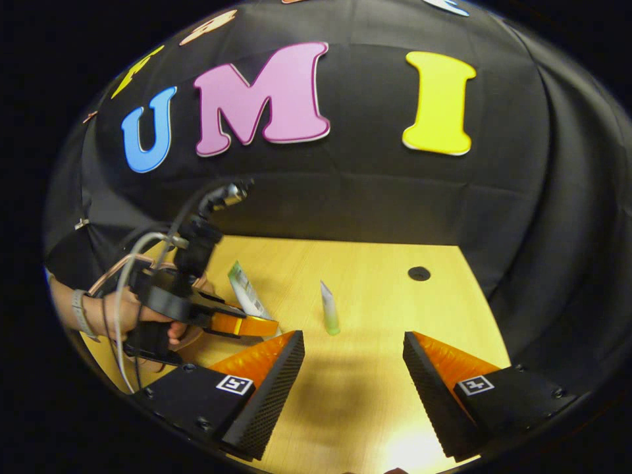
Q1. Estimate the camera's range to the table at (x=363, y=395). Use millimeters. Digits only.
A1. 217

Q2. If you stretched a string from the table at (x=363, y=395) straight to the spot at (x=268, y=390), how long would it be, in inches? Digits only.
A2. 10.0

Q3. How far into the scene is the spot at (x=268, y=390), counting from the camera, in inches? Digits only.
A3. 2.7

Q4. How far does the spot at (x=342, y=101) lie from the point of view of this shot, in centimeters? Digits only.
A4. 34.1

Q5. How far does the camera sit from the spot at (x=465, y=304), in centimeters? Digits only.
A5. 32.8

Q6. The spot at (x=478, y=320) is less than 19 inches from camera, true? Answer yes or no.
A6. yes

